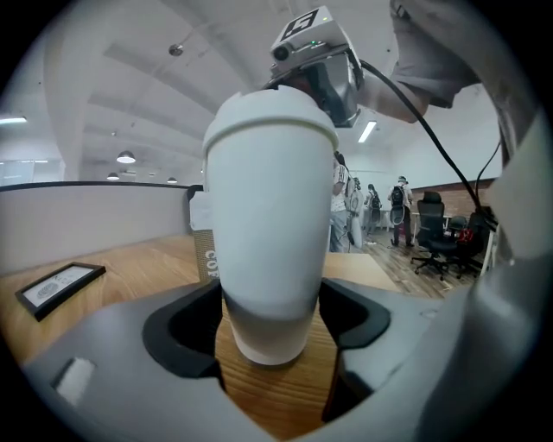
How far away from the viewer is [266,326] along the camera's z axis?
7.2cm

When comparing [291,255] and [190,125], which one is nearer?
[291,255]

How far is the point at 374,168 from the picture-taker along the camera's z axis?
3.999 metres

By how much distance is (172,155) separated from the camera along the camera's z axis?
4.868 metres

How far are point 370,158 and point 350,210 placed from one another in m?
4.496

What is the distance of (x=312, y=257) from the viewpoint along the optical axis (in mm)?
69

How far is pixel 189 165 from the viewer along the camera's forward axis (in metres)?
5.809

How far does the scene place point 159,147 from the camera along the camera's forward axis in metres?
3.913

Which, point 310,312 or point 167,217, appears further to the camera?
point 167,217

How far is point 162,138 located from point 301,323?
6.167 metres

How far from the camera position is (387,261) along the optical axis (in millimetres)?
1744

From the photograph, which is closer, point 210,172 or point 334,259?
point 210,172

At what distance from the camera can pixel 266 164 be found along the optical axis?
54 mm

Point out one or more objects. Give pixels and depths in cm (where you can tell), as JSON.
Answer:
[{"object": "white bottle", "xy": [272, 216], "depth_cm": 5.9}, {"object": "brown carton", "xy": [203, 250]}]

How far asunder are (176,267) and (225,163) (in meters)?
0.311

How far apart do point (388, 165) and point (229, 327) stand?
6145 millimetres

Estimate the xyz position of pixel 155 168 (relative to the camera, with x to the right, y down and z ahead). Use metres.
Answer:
(-5.444, -2.361, 4.671)

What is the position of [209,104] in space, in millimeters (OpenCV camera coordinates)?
(-1779, -3274, 2761)
